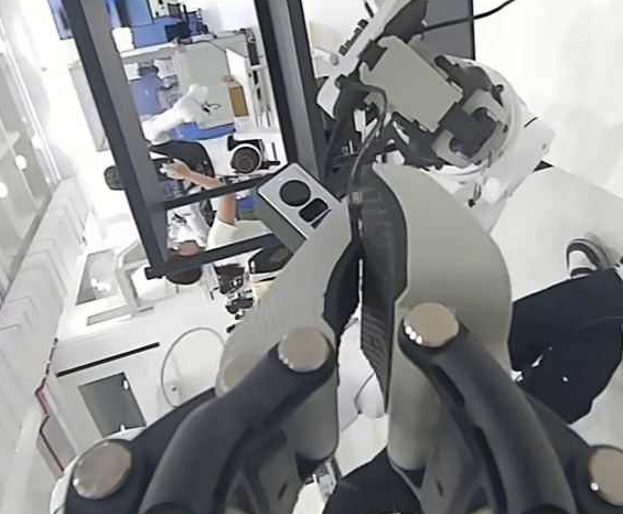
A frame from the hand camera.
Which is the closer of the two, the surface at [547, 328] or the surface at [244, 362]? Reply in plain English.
The surface at [244, 362] is closer.
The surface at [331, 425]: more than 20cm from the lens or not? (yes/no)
no
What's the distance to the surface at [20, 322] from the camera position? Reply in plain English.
Around 441.2cm.
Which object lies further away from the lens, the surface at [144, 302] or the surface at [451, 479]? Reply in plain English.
The surface at [144, 302], by depth.
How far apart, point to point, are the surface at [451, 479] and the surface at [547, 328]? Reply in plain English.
The distance is about 107.3cm.
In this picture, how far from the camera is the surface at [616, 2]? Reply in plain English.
I'd say 37.2cm.
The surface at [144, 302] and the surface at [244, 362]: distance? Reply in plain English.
The distance is about 520.4cm.
